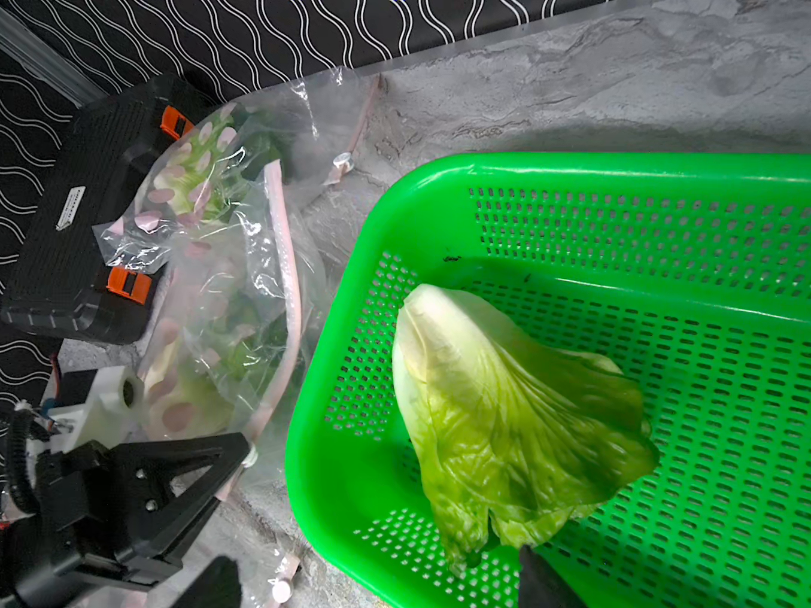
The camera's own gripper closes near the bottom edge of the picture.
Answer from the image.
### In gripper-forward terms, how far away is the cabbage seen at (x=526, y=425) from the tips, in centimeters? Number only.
12.5

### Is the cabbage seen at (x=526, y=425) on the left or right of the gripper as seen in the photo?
right

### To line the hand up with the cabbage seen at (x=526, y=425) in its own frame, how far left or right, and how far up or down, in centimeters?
right by 8.2, down by 4.9

